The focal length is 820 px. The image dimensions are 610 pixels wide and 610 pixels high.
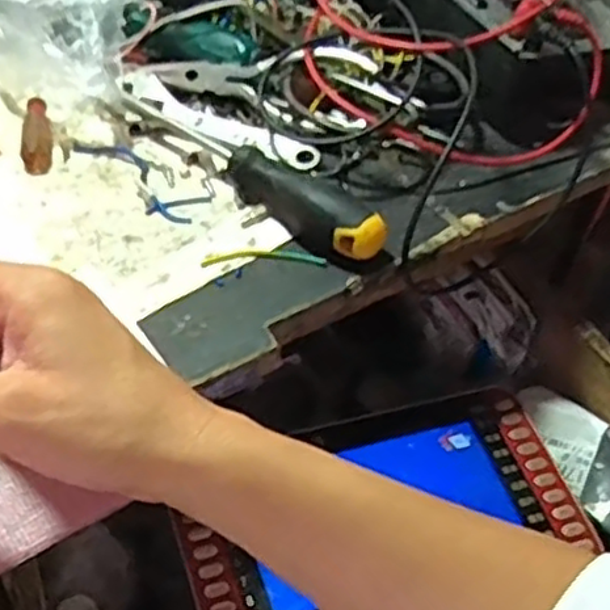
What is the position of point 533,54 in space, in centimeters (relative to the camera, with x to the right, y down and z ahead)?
(12.2, -13.2, 46.9)

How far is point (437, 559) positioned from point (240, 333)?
15.5 cm

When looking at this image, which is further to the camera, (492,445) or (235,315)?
(492,445)

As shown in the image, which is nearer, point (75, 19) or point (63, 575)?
point (63, 575)

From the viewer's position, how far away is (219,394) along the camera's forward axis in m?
0.390

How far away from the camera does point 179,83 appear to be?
1.699 feet

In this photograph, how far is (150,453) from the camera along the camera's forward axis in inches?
11.48

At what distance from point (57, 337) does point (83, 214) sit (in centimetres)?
17.4

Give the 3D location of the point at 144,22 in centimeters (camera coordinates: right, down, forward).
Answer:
(-10.3, -17.6, 54.8)

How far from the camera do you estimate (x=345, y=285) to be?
424 millimetres

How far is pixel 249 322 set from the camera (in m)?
0.403

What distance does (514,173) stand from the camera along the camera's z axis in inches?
19.11

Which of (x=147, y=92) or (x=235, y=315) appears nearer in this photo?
(x=235, y=315)

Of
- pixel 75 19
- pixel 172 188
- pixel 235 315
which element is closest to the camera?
pixel 235 315

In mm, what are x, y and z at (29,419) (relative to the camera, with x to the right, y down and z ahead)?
(-95, 40, 279)

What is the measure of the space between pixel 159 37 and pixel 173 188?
0.408ft

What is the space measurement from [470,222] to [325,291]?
9.3 centimetres

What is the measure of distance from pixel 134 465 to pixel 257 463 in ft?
0.147

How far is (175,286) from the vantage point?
1.371 ft

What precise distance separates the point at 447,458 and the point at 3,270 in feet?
0.926

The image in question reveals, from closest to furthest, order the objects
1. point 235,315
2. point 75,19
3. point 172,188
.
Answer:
point 235,315, point 172,188, point 75,19

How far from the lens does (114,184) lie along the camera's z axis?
0.473 m

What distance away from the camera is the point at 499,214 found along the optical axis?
457mm
